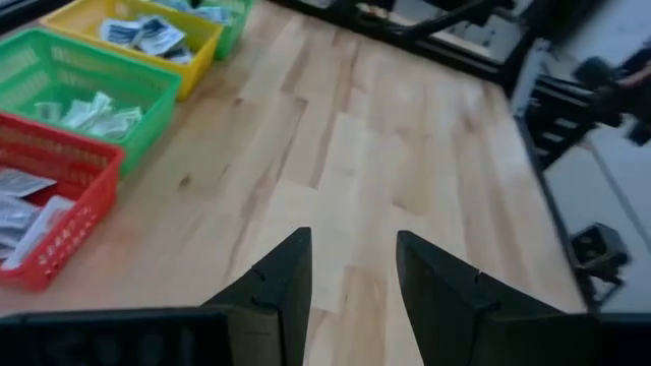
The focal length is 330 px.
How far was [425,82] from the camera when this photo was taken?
0.60m

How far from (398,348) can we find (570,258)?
0.869ft

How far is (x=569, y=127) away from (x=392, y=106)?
0.48 meters

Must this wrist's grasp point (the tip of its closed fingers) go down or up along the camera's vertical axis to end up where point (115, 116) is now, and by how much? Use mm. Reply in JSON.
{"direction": "up", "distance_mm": 89}

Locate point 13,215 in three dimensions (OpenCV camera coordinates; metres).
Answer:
(-0.234, 0.021, 0.242)

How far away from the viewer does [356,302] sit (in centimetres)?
29.0

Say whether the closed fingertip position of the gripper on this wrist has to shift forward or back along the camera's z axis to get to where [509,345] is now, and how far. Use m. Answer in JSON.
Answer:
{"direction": "back", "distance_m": 0.058}

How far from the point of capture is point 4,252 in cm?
23.4

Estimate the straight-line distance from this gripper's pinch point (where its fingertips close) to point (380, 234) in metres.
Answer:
0.24

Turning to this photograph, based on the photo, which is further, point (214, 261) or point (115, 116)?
point (115, 116)

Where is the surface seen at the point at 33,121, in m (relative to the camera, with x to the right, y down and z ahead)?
(-0.227, -0.050, 0.250)

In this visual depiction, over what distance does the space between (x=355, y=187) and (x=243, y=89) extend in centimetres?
20.4

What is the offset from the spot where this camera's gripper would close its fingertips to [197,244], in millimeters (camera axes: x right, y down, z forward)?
(-123, 31, 175)

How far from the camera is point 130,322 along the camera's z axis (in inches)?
1.39

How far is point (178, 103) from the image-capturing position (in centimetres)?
39.0

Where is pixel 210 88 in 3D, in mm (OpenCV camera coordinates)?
(-152, -125, 422)

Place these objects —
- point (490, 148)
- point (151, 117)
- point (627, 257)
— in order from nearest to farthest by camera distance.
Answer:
point (151, 117) → point (627, 257) → point (490, 148)

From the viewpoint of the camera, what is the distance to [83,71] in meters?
0.34

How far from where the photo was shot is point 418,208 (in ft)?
1.26

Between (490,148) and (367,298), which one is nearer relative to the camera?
(367,298)

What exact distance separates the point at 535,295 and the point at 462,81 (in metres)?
0.44

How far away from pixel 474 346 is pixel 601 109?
2.799 ft

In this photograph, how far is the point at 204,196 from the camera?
1.043 ft

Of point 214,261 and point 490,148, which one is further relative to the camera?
point 490,148

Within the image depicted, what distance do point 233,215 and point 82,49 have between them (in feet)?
0.74

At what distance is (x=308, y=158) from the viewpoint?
390mm

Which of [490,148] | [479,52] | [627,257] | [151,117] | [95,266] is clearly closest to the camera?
[95,266]
